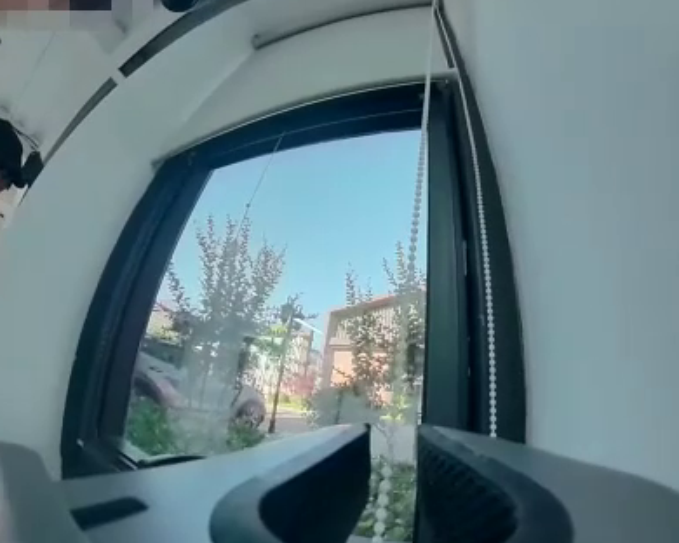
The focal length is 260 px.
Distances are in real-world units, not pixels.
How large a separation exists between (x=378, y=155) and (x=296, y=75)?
0.321 metres

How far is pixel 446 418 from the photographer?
0.659 feet

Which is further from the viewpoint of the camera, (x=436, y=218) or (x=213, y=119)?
(x=213, y=119)

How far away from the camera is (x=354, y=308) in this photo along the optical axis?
359 mm

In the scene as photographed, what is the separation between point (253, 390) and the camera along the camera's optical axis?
36.9 centimetres

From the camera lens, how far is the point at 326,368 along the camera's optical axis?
341mm

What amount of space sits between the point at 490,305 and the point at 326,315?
0.748ft

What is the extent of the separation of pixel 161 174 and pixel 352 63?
0.550 meters

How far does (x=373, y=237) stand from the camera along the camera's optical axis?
392mm

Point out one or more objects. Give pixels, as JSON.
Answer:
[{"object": "chain", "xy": [378, 538]}, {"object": "window pane", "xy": [288, 310]}]

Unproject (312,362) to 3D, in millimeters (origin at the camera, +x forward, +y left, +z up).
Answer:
(352, 40, -124)

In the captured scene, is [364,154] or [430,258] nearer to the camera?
[430,258]

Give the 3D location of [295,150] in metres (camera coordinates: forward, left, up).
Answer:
(0.550, 0.099, 0.256)

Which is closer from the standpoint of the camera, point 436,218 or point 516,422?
point 516,422

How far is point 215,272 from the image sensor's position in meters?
0.486

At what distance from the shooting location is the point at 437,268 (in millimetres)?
275

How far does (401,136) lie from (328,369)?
42.1 centimetres

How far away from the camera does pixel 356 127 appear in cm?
49.9
